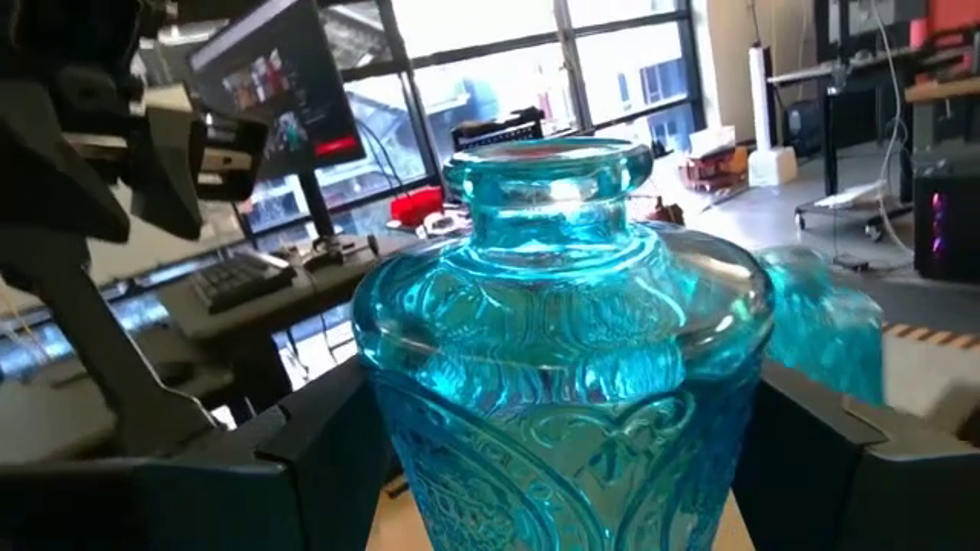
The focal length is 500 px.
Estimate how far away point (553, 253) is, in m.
0.073
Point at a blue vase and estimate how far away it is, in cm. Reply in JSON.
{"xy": [824, 343], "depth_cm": 20.5}
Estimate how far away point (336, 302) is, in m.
0.925
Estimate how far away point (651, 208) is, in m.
3.274
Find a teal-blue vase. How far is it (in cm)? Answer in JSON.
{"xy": [562, 331], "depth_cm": 6.3}
